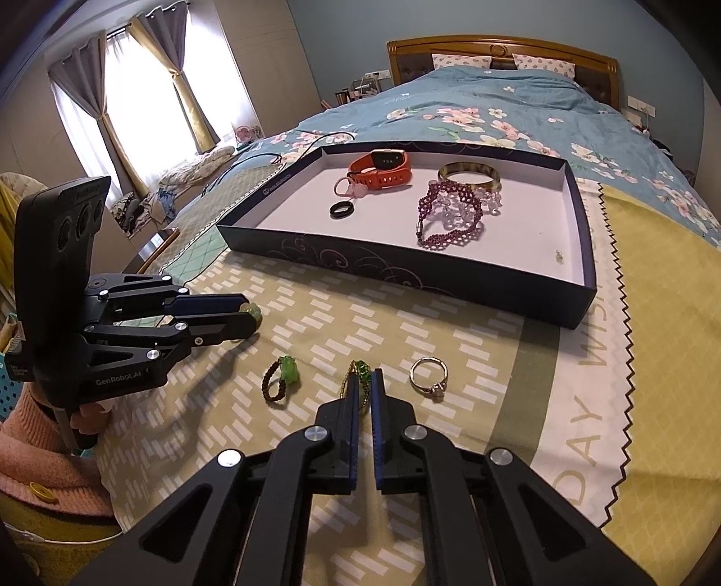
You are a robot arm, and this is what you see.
Question: Quick one: depth of the surface at (208,222), in millimetres? Just the number.
Answer: 326

Question: Could you check which is nearer to the camera, the surface at (284,236) or the surface at (258,128)?
Answer: surface at (284,236)

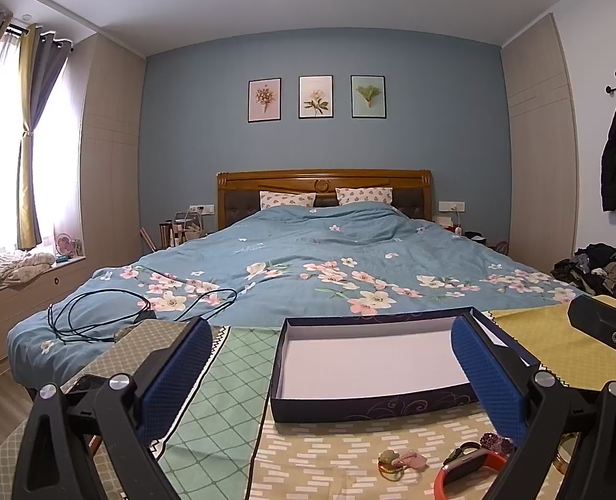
Question: Quick one: depth of the surface at (382,103), in millimetres? Just the number.
Answer: 2266

Question: Could you check which is nearer to the camera, the surface at (270,74) or the surface at (429,270)?
Answer: surface at (429,270)

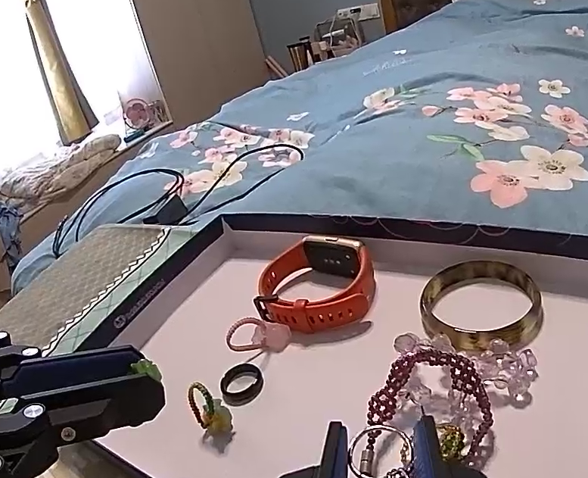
Question: Quick one: depth of the surface at (76,323), in millimetres? Just the number.
Answer: 342

Question: Could you check which is nearer to the camera, the surface at (89,358) or the surface at (94,285)?
Answer: surface at (89,358)

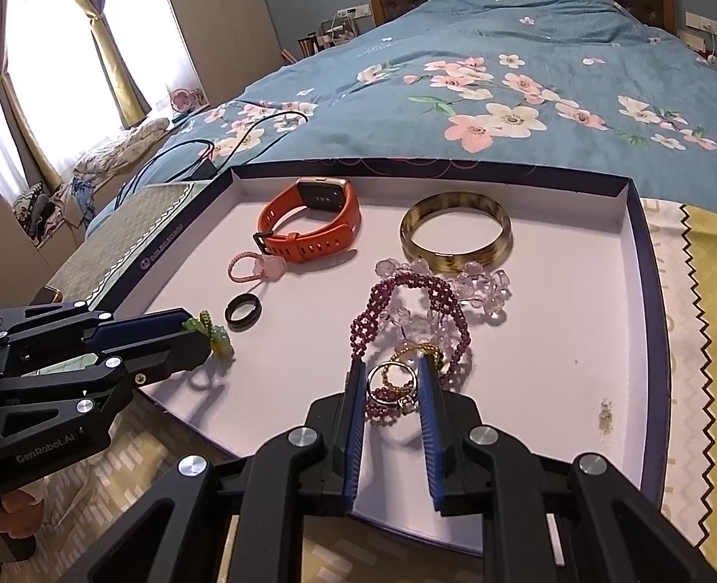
Question: Quick one: depth of the surface at (592,425), in millimetres? Just the number.
Answer: 108

Question: Could you check which is nearer to the camera, the surface at (305,270) or the surface at (167,99)?
Answer: surface at (305,270)

